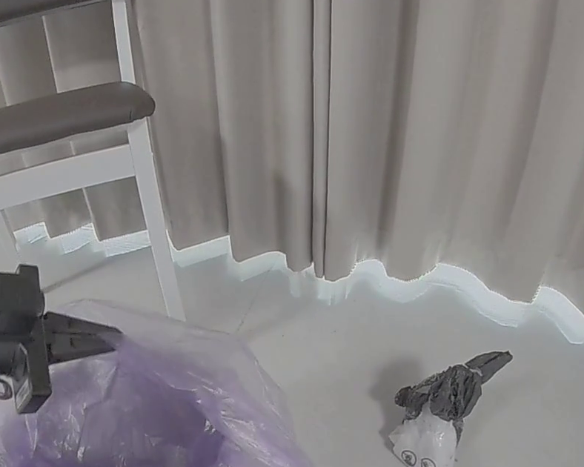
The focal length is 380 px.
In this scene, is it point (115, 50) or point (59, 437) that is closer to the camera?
point (59, 437)

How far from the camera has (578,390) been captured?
1.825 ft

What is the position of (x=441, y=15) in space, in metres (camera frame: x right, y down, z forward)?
(0.242, -0.365, 0.587)

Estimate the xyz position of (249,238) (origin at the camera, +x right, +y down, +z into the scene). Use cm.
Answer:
(-9.7, 1.0, 88.1)

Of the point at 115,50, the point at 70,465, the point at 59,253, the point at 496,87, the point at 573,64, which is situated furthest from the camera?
the point at 59,253

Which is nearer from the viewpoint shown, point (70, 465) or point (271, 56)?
point (70, 465)

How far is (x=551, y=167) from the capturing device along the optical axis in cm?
61.9

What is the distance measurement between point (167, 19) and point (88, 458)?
0.767 meters

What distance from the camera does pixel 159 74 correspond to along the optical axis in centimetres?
75.7

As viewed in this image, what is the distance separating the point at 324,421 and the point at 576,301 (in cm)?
60.4

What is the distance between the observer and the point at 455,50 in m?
0.608

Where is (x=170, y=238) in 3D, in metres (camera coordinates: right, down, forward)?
(-0.301, 0.007, 0.938)

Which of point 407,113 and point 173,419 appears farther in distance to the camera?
point 407,113

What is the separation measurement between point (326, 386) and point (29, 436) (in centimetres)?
44.8

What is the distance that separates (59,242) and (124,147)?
0.805 meters

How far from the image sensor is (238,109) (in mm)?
748

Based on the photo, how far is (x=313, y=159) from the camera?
0.736 metres

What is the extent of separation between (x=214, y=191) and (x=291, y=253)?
0.254m

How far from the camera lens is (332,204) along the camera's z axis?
0.739 m

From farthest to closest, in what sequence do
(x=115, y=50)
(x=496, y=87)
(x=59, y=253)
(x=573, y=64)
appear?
(x=59, y=253) > (x=115, y=50) > (x=496, y=87) > (x=573, y=64)

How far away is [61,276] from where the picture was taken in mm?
896

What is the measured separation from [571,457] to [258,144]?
798 mm

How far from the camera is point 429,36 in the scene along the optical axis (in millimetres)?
609
